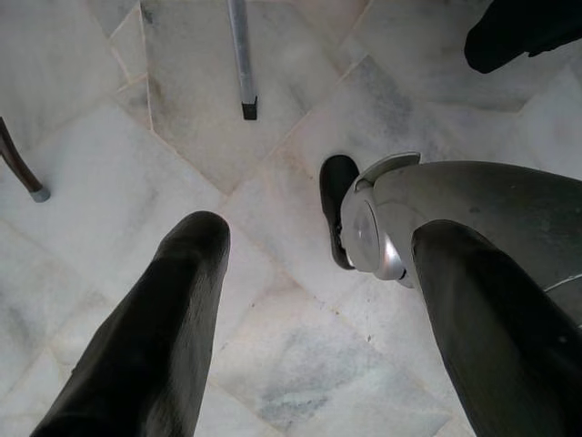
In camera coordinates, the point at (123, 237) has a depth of 635 mm.
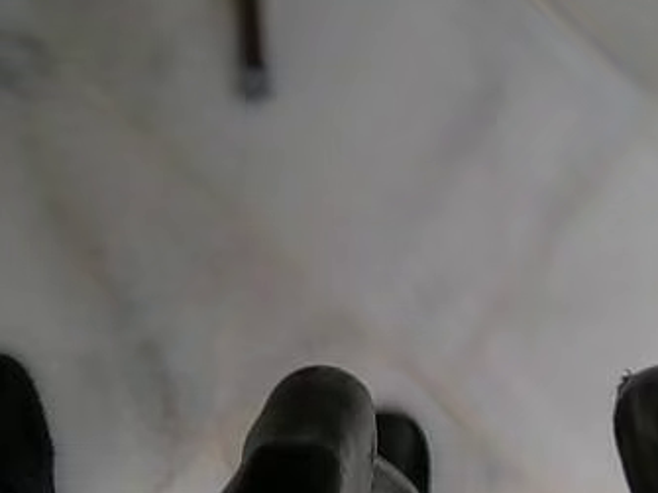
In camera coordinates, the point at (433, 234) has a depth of 600 mm.
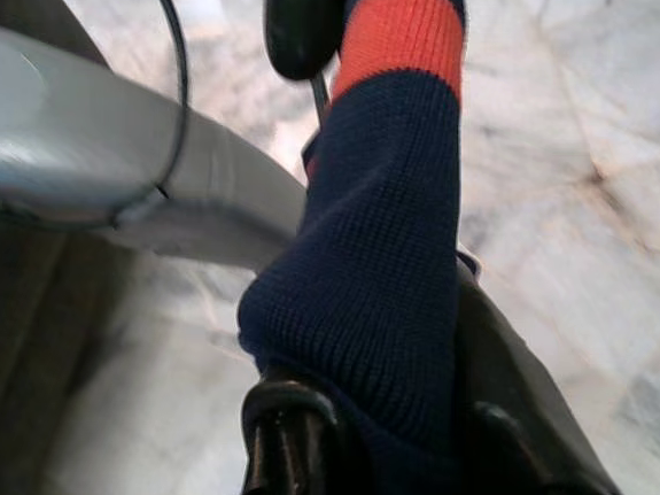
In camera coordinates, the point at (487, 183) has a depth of 856 mm.
